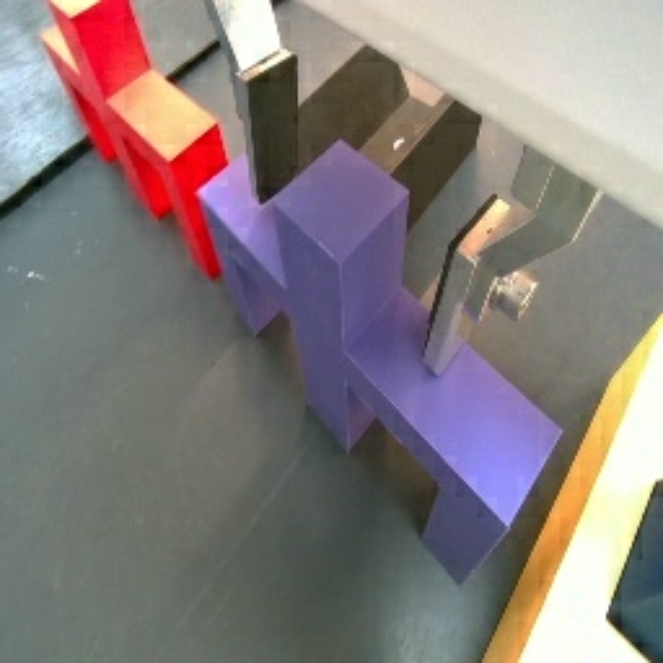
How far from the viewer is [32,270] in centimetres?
26.3

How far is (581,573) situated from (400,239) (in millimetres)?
91

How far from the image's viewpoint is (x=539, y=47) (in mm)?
57

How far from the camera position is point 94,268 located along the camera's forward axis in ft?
0.853

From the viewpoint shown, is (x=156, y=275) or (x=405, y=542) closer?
(x=405, y=542)

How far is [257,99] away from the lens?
14.8 cm

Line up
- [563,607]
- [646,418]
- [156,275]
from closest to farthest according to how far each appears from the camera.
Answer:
[563,607] → [646,418] → [156,275]

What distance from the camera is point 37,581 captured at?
0.590 feet

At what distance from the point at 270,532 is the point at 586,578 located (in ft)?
0.393

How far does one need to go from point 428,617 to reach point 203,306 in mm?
168

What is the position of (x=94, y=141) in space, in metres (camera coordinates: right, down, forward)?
(-0.169, -0.107, 0.296)

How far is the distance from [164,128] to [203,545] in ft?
0.502

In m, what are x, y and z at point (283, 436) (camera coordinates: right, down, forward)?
(-0.020, 0.038, 0.200)

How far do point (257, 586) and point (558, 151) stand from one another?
0.535 feet

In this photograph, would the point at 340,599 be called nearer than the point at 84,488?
Yes

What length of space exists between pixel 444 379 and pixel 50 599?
182 mm

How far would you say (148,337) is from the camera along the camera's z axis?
0.232m

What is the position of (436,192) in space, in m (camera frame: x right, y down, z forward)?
(0.072, -0.068, 0.259)

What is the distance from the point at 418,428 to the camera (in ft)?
0.411

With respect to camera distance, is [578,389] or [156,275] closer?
[578,389]

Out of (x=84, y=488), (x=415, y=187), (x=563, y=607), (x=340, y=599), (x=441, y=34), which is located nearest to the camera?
(x=441, y=34)

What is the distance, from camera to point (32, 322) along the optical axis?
9.63 inches

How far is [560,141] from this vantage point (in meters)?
0.060
